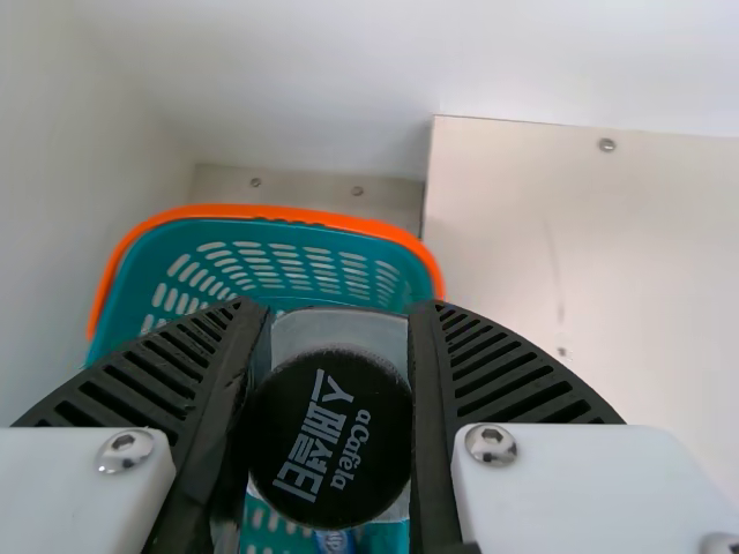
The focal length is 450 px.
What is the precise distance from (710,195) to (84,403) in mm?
506

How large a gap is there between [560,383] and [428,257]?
272mm

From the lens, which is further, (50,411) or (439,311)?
(439,311)

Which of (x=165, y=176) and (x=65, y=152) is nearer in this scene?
(x=65, y=152)

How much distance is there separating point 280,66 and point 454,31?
161mm

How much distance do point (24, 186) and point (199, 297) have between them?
176 millimetres

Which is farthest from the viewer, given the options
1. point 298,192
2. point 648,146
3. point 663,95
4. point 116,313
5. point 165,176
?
point 298,192

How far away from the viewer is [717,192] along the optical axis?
16.33 inches

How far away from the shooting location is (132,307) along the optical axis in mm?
376

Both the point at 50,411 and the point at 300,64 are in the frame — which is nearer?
the point at 50,411

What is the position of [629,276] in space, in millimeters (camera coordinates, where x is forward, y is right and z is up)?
(399, 232, -6)

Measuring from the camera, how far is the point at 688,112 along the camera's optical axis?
40.5 centimetres

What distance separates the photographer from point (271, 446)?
97mm

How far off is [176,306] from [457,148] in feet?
1.03

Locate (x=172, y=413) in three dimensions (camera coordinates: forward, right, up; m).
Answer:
(0.083, -0.036, -0.027)

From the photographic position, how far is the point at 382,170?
570 millimetres

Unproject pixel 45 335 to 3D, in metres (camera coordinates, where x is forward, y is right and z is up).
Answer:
(0.404, -0.293, -0.059)

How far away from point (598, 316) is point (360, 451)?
0.36 m

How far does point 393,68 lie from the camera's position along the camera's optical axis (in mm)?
399

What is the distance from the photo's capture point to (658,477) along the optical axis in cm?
6.2

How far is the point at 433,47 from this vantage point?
1.219 ft

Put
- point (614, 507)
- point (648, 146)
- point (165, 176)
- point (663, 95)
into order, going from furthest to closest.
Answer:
point (165, 176)
point (648, 146)
point (663, 95)
point (614, 507)

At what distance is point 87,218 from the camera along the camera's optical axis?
17.08 inches
